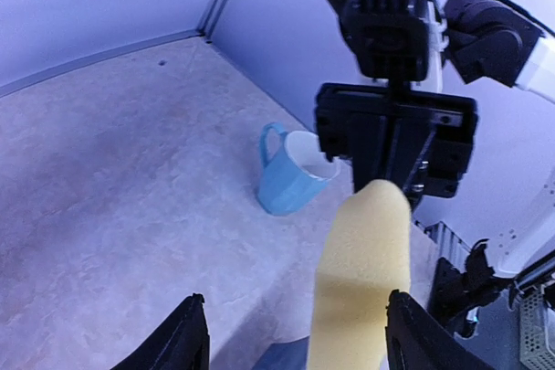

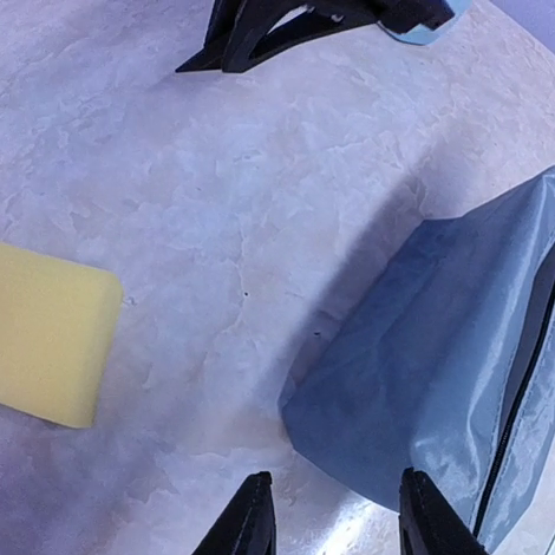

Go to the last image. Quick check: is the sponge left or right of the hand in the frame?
left
